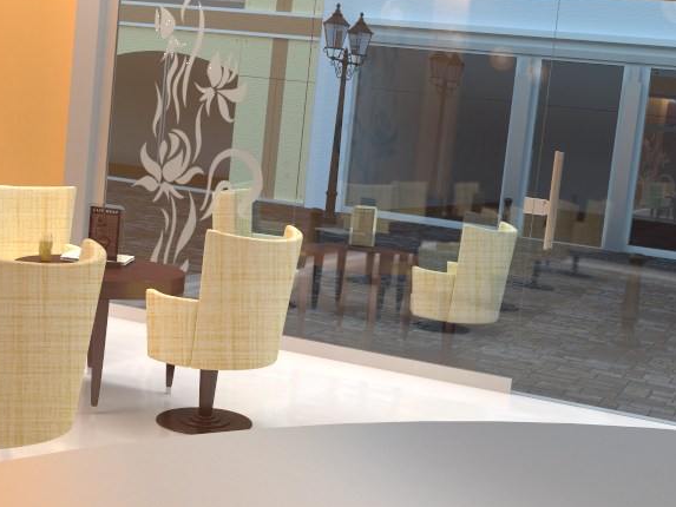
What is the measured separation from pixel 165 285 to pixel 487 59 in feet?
8.23

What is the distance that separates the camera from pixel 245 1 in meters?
7.17

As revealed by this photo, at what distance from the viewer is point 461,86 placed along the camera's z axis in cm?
657

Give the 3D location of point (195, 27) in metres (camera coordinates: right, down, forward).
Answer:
(-0.98, -1.56, 7.35)

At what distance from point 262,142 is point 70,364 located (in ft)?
12.0

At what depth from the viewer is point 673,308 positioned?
611 centimetres

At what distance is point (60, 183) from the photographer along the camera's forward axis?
7769mm

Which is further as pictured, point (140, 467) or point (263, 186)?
point (263, 186)

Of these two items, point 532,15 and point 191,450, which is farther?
point 532,15

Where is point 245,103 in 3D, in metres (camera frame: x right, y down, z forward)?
(-0.62, -1.03, 7.22)

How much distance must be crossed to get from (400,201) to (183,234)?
65.5 inches

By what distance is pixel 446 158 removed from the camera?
6.64 m

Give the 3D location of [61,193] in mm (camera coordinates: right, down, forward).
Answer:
(-1654, -358, 6445)

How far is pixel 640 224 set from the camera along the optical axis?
6155mm

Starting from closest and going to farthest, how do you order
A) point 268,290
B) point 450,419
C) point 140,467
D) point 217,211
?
point 140,467, point 268,290, point 450,419, point 217,211

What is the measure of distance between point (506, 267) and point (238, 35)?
95.9 inches

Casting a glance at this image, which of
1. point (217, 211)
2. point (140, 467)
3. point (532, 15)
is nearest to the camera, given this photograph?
point (140, 467)

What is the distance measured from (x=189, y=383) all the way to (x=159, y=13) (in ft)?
9.26

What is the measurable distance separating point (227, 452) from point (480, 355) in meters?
5.37

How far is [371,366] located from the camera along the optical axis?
6.94m

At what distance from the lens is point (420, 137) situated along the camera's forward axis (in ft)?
22.0

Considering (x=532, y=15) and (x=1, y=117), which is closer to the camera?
(x=532, y=15)

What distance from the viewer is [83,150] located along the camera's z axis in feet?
25.3
